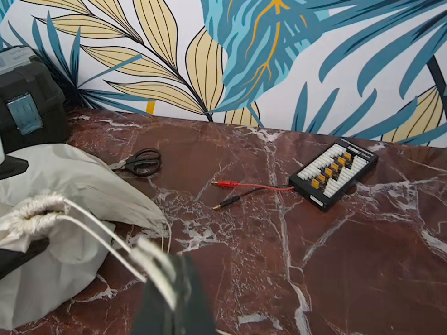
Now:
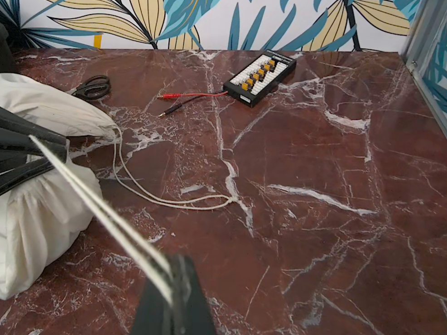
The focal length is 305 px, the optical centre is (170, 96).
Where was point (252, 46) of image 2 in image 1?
[320, 129]
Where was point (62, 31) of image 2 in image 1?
[116, 95]
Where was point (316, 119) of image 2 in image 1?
[411, 242]
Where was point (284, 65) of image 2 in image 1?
[364, 160]
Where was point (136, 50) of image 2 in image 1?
[189, 121]
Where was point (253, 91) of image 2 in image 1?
[326, 192]
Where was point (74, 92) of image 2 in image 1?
[123, 165]
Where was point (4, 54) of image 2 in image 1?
[59, 118]
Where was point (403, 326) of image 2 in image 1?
out of view
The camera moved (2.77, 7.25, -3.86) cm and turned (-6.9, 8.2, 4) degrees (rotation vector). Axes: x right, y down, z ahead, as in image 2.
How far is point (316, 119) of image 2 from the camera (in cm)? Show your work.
Match in image 1: (411, 242)
Lens distortion: small, but non-square pixels can throw off triangulation
Estimated depth ≈ 51.1 cm
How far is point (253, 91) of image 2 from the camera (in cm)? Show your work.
Match in image 1: (326, 192)
Lens distortion: small, but non-square pixels can throw off triangulation
Estimated depth ≈ 55.4 cm
